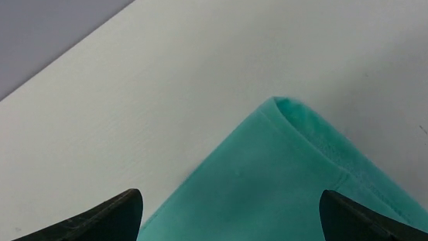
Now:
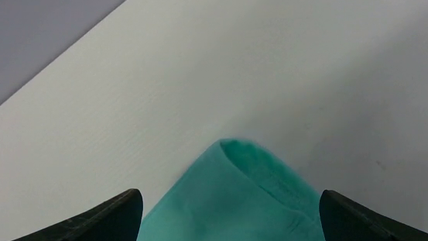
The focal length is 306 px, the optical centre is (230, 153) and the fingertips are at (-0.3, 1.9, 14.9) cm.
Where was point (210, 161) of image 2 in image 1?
[261, 118]
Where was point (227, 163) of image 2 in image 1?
[280, 118]
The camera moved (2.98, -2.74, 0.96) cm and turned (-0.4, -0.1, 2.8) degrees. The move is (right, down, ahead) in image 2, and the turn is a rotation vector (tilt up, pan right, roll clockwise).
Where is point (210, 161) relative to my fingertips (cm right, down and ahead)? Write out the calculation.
Match in image 1: (261, 118)
Lens distortion: small
Without the rotation = (261, 118) rotated by (0.4, 0.1, -2.8) degrees = (260, 114)
Shift in x = 260 - 210 = 50 px
Pixels from centre = 260 - 230 = 30 px
Depth = (focal length × move right - pixels from centre × move ahead) / shift = (306 × 2.98 - 30 × 0.96) / 50 = (911.88 - 28.8) / 50 = 883.08 / 50 = 17.7 cm
Right of the camera = (x - centre x) × depth / focal length = (210 - 230) × 17.7 / 306 = -1.2 cm
Down from the camera = (y - centre y) × depth / focal length = (161 - 153) × 17.7 / 306 = 0.5 cm
Offset = (right, down, depth) - fingertips = (-1.2, 0.5, 17.7) - (-0.3, 1.9, 14.9) = (-0.9, -1.4, 2.8) cm
Between the fingers? no
